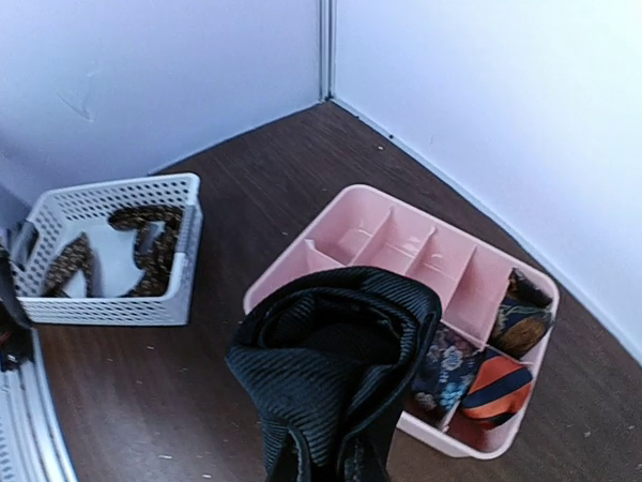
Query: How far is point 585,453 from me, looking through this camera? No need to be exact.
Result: About 0.31 metres.
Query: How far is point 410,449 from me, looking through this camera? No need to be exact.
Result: About 0.34 metres.
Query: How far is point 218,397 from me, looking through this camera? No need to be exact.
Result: About 0.38 metres.
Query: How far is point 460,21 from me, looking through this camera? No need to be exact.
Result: About 0.46 metres.
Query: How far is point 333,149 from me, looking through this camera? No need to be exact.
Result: About 0.67 metres.
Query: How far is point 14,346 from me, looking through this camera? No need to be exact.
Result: About 0.38 metres.
